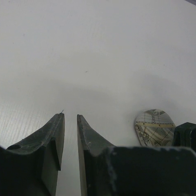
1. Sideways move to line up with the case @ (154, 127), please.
Approximately 12.5 cm right.
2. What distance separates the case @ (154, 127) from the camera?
Roughly 24.1 cm from the viewpoint.
